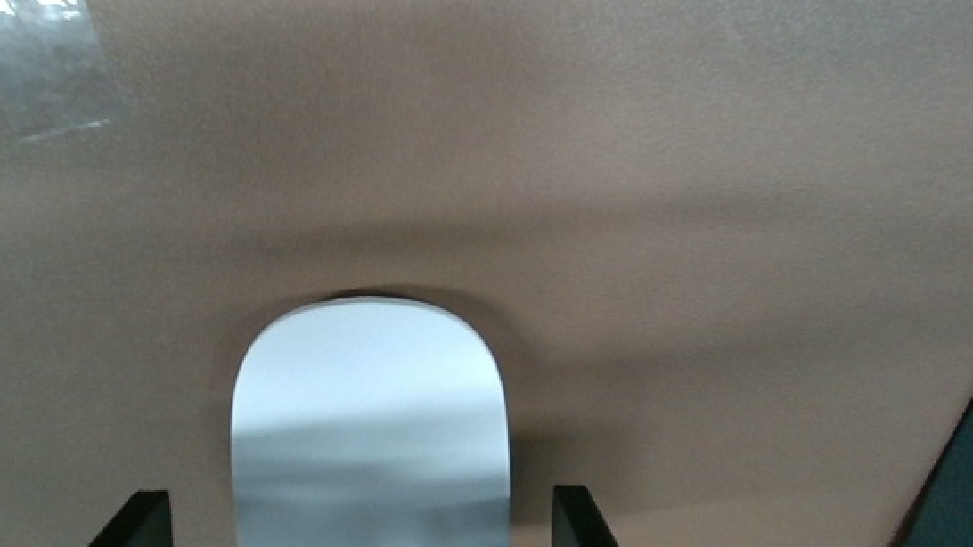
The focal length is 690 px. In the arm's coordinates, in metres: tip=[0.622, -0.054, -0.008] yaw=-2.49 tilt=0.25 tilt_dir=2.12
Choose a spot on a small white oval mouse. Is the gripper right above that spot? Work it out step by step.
Small white oval mouse: at (369, 401)
Where the gripper would land: (364, 505)
Error right in the image ≈ 0.004 m
Error up in the image ≈ 0.035 m
Image right, in the arm's axes = (cos(yaw), sin(yaw)) = (cos(-2.49), sin(-2.49)) = (-0.795, -0.606)
Image up, in the arm's axes = (-sin(yaw), cos(yaw)) = (0.606, -0.795)
Move = error right × image right + error up × image up = 0.004 × (-0.795, -0.606) + 0.035 × (0.606, -0.795) = (0.018, -0.030) m
New position = tip + move = (0.622, -0.054) + (0.018, -0.030) = (0.640, -0.084) m
Distance to move = √(0.018² + (-0.030)²) = 0.035 m
Lined up (within 0.02 m)? 0.035 ≥ 0.02, so no
